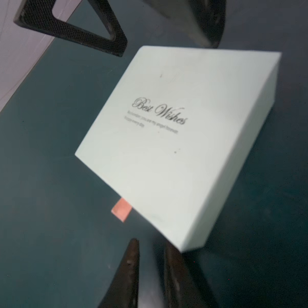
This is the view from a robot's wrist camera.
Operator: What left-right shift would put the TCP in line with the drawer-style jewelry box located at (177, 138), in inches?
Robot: Right by 0.5 inches.
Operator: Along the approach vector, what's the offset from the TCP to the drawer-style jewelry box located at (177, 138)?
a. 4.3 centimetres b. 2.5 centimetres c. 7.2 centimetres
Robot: b
